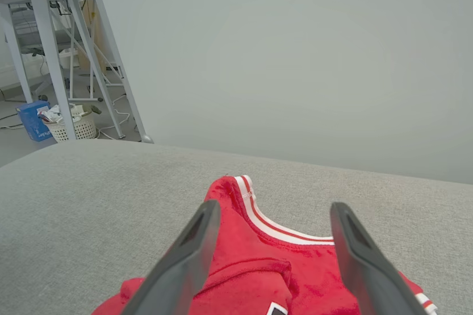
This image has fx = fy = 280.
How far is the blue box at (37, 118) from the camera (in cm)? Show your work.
Actual span ≈ 20.3 cm
Edges: (31, 103), (45, 139)
Apparent span = √((45 - 31)² + (139 - 103)²) = 39 px
Distance from the camera = focal length × actual span / apparent span = 280 × 20.3 / 39 = 145.7 cm
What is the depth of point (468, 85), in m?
0.467
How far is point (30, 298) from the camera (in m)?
0.262
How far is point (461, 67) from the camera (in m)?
0.458
